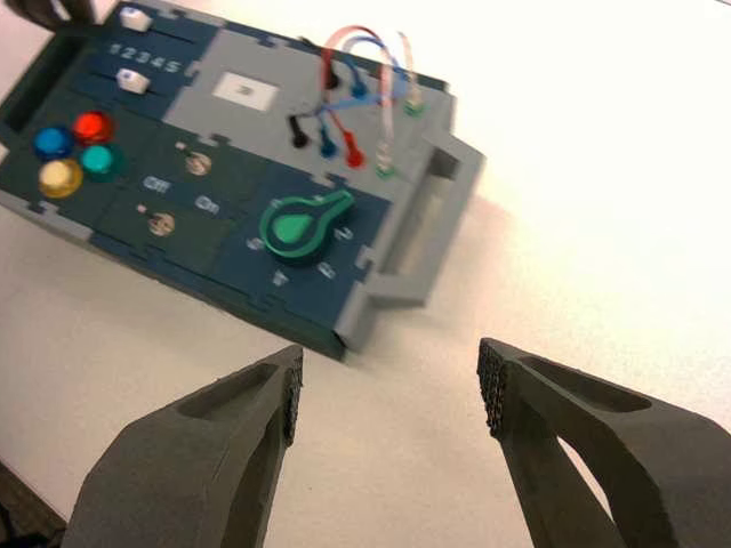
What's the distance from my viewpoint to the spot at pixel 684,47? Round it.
Roughly 45 cm.
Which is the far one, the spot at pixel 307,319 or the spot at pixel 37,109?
The spot at pixel 37,109.
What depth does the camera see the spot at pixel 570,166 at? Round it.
Roughly 43 cm.
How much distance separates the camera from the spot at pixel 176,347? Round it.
Roughly 41 cm.
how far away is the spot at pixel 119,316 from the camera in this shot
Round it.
Roughly 43 cm.
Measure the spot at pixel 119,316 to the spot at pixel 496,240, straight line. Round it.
Roughly 33 cm.
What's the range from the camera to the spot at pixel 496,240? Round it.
Roughly 41 cm.
